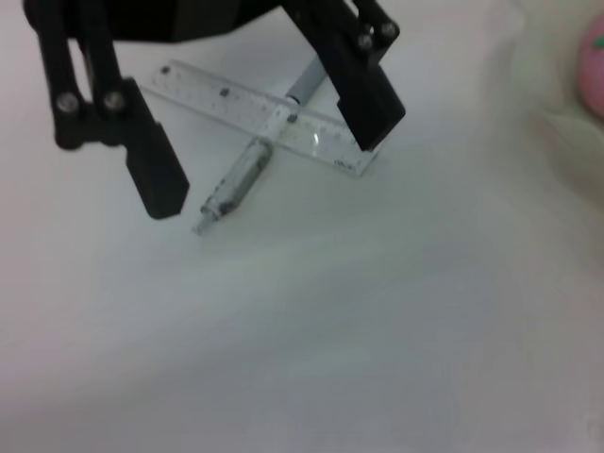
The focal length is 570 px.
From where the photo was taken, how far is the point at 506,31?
1.146 feet

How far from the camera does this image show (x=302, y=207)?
0.298 metres

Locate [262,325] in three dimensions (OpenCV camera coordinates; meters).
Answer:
(-0.021, 0.045, 0.265)

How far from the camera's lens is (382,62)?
347 millimetres

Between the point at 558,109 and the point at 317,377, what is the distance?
0.539 ft

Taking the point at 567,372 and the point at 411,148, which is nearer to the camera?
the point at 567,372

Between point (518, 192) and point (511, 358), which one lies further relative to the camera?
point (518, 192)

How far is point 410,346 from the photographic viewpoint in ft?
0.834

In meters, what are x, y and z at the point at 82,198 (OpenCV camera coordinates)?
(-0.123, -0.016, 0.313)

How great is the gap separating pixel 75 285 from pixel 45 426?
6.7 cm

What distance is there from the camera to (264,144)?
1.022 feet

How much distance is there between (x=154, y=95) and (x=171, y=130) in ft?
0.105

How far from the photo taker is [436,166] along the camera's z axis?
0.996ft

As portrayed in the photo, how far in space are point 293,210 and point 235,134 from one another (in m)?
0.063

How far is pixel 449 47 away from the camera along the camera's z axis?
34.7 centimetres

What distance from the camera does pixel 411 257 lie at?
277 millimetres

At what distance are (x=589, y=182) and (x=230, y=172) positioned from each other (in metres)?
0.183

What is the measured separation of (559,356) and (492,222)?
7.0cm

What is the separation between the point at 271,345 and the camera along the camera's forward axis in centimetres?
26.0

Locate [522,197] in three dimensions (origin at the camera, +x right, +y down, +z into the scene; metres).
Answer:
(0.107, -0.015, 0.289)
